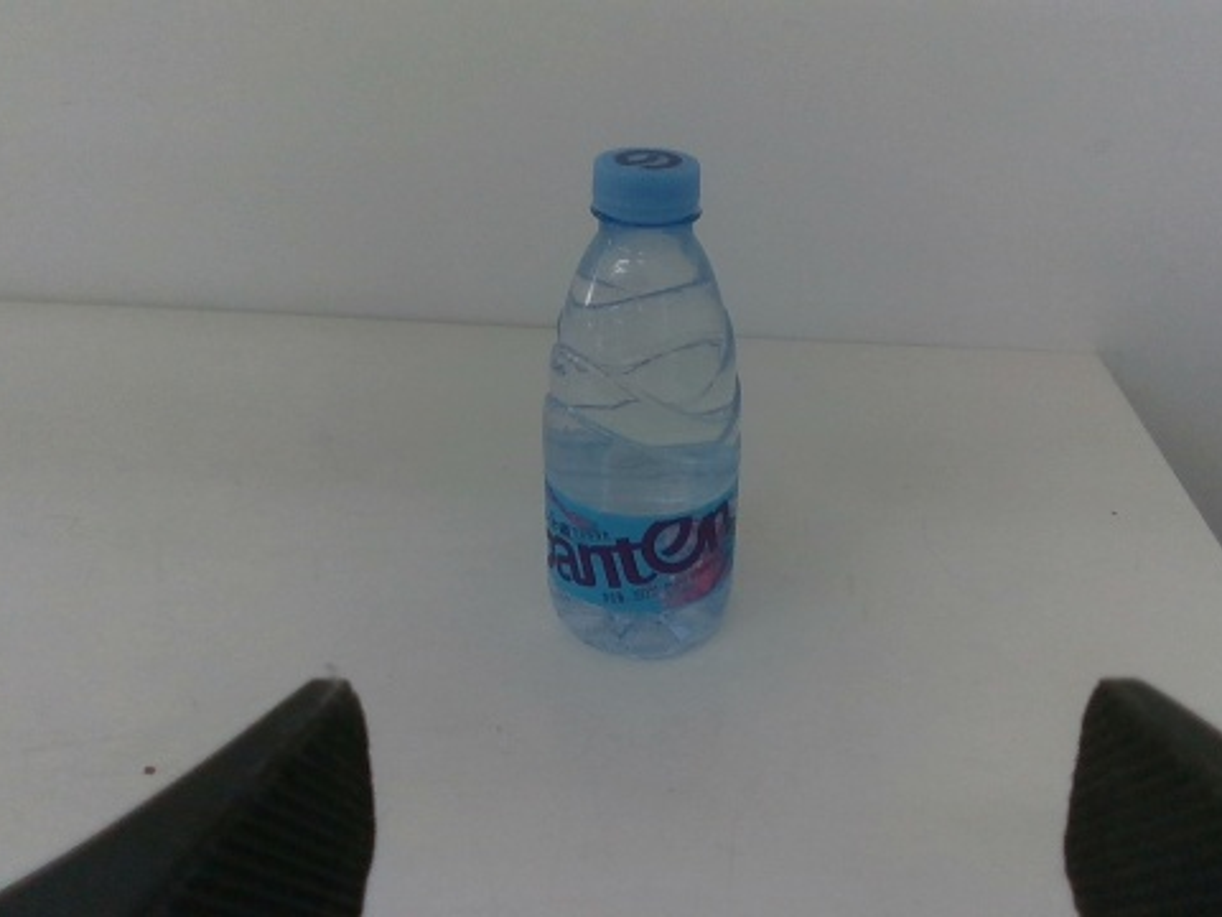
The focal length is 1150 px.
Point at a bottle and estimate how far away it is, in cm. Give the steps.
Pixel: (642, 406)
Edge pixels: (641, 149), (641, 655)
Size in the image = 655 − 149 = 506 px
True size ≈ 16.5 cm
Depth = focal length × true size ÷ size in the image = 1150 × 16.5 ÷ 506 = 37.5 cm
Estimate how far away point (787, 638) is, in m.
0.408
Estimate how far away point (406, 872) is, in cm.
31.2
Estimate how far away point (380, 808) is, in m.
0.330
